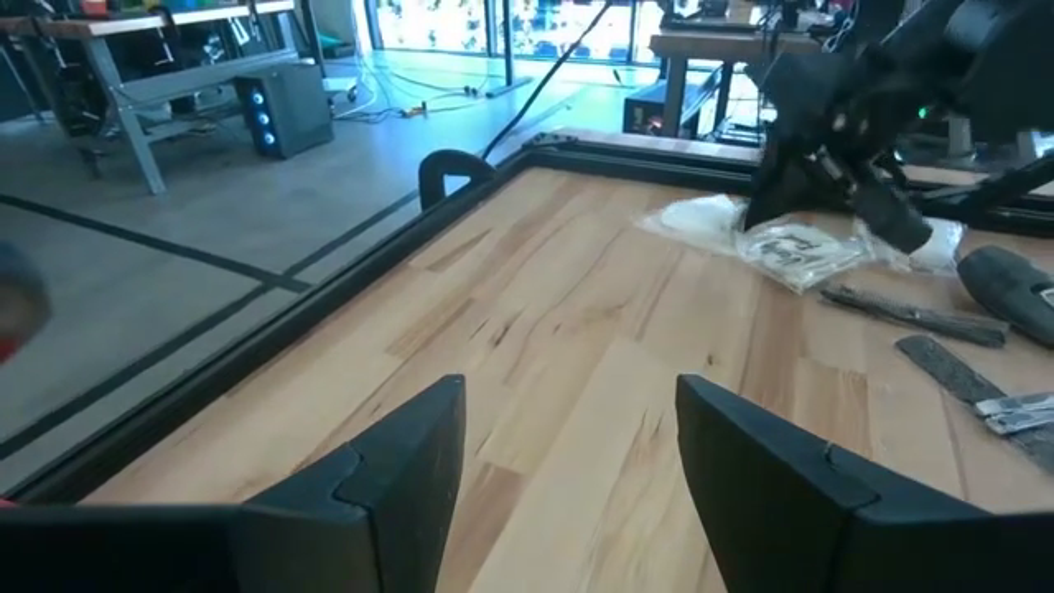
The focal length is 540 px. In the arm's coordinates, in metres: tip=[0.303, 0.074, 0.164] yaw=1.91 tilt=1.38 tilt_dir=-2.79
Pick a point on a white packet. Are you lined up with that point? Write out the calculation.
White packet: at (799, 256)
Going straight down, the gripper lands: below the picture
Error right in the picture: about 0.225 m
Error up in the picture: about 0.346 m
Picture right, in the arm's axes = (cos(yaw), sin(yaw)) = (cos(1.91), sin(1.91)) = (-0.333, 0.943)
Picture up, in the arm's axes = (-sin(yaw), cos(yaw)) = (-0.943, -0.333)
Move = error right * picture right + error up * picture up = 0.225 * (-0.333, 0.943) + 0.346 * (-0.943, -0.333) = (-0.401, 0.097) m
New position = tip + move = (0.303, 0.074) + (-0.401, 0.097) = (-0.098, 0.171) m
Distance to move = sqrt((-0.401)^2 + 0.097^2) = 0.413 m
Lined up (within 0.02 m)? 0.413 >= 0.02, so no
